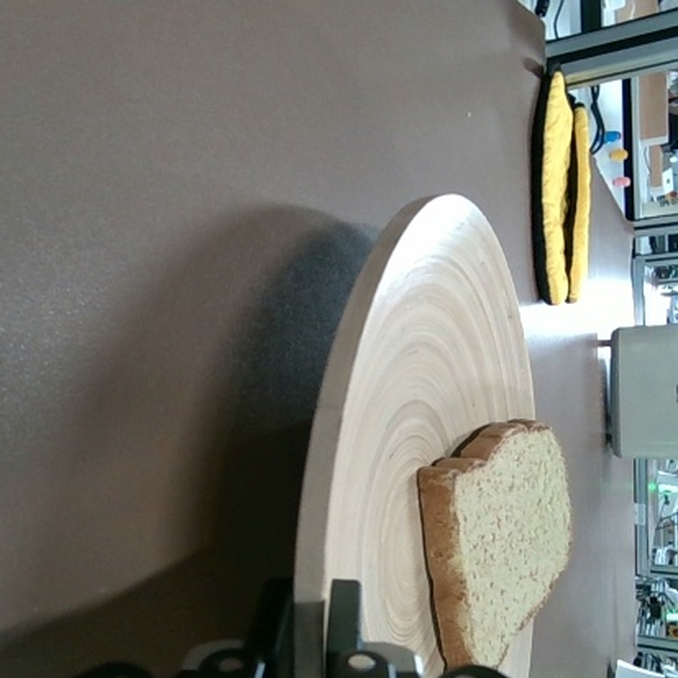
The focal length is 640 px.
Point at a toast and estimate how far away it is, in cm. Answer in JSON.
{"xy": [499, 532], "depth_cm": 32.9}
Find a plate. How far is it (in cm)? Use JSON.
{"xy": [396, 378], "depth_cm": 26.3}
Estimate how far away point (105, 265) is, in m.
0.161
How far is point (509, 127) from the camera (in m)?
0.546
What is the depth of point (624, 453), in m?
1.195
